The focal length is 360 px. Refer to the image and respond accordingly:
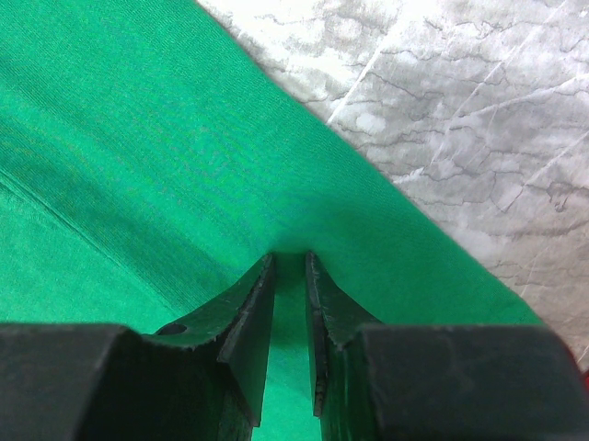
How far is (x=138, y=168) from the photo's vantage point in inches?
5.35

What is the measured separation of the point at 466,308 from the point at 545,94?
0.091 meters

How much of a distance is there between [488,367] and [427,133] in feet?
0.361

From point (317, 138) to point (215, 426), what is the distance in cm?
9.5

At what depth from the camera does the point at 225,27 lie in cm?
11.5

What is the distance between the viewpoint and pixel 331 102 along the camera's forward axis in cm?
12.4

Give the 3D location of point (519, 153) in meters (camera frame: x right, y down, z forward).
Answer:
(0.079, -0.024, 0.130)

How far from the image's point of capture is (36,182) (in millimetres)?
138

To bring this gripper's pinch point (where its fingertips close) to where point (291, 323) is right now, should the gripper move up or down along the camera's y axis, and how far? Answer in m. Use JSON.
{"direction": "down", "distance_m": 0.029}

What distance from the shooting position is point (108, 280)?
157mm

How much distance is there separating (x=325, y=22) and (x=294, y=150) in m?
0.043

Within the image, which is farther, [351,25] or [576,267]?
[576,267]

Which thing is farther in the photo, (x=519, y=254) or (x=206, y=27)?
(x=519, y=254)

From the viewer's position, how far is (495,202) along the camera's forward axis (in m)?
0.138

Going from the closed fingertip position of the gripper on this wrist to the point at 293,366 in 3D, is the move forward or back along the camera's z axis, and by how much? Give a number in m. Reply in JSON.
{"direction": "forward", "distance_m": 0.025}

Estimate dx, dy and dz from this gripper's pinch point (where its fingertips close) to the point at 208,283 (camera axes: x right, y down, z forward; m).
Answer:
(-0.035, 0.010, 0.008)

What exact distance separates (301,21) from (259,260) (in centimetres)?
8.4

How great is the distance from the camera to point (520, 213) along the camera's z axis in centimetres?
14.0

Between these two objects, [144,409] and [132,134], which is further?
[132,134]

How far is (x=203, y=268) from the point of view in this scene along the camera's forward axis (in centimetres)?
15.4

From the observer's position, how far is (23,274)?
15.5cm

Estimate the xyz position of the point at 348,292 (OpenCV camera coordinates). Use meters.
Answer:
(0.020, 0.032, 0.158)

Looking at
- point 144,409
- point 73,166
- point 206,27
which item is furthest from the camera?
point 73,166

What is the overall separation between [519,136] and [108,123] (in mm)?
147

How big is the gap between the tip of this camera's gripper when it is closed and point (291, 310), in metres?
0.026

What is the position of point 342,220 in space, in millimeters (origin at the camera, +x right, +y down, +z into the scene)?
(16, 1, 143)

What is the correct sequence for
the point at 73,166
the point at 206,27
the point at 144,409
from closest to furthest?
the point at 144,409 → the point at 206,27 → the point at 73,166
